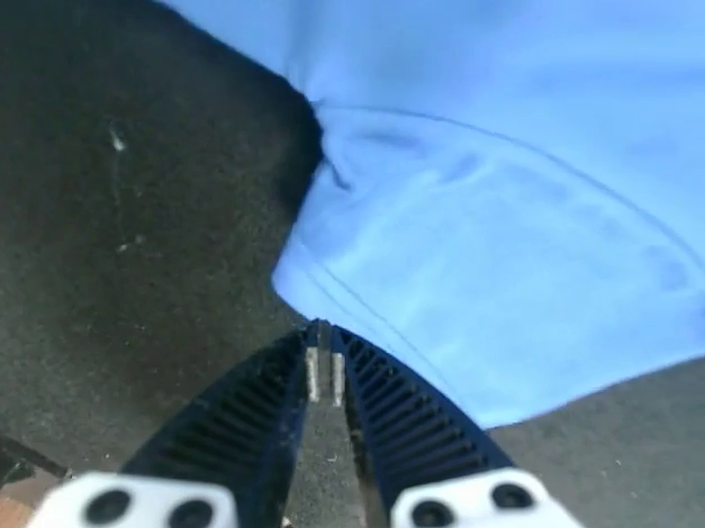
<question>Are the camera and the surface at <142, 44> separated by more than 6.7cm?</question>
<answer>Yes</answer>
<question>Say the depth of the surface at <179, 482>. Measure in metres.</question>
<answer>Approximately 0.079m</answer>
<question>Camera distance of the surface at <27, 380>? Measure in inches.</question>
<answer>Approximately 8.4in</answer>
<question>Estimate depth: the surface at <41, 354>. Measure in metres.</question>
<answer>Approximately 0.205m</answer>
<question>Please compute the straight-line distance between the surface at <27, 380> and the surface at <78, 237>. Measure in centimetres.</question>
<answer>Approximately 8.1cm</answer>
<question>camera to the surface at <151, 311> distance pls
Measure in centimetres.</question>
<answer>Approximately 19.0cm</answer>
